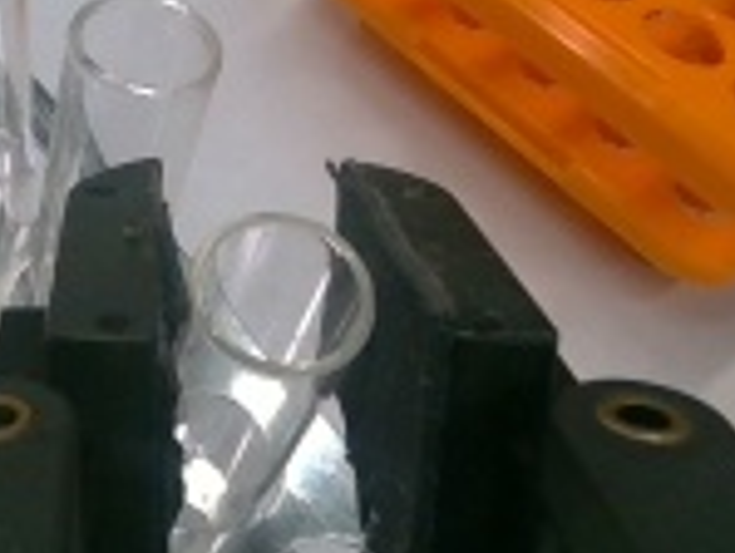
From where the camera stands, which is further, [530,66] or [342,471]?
[530,66]

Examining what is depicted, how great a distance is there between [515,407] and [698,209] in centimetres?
17.0

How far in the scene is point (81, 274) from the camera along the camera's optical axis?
84mm

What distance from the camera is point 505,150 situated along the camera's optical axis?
27.0cm

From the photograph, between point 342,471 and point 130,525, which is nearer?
point 130,525

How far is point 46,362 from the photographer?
76mm

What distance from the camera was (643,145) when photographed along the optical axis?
227 mm

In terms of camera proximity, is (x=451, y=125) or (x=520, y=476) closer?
(x=520, y=476)

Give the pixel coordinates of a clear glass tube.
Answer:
(263,353)

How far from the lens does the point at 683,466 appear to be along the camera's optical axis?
0.239 ft

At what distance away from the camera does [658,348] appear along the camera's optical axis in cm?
24.8

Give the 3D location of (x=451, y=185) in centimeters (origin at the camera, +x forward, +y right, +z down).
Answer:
(25.8, 1.8, -2.1)

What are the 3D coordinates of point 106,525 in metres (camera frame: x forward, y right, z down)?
(0.080, -0.020, 0.019)

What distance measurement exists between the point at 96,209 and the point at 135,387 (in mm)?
24

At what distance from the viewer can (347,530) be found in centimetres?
10.3

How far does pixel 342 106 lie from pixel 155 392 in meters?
0.19

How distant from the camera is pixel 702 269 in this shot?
23.9 centimetres
